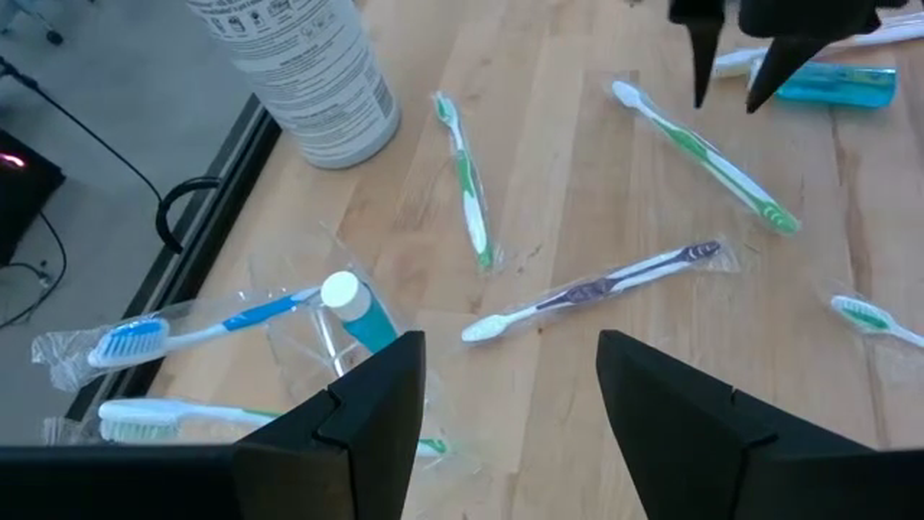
**Question:** Is pulling the blue toothbrush near (x=254, y=315) to the left in the photo a way to move it away from the purple toothbrush near (x=599, y=289)?
**Answer:** yes

**Question:** Would nudging the camera leftward bring the blue toothbrush near (x=254, y=315) closer to the middle of the view?
**Answer:** yes

**Question:** From the camera's view, the space between the purple toothbrush near (x=599, y=289) and the teal tube near (x=358, y=306) lies on which side of the teal tube near (x=358, y=306), right or left?
**Answer:** right

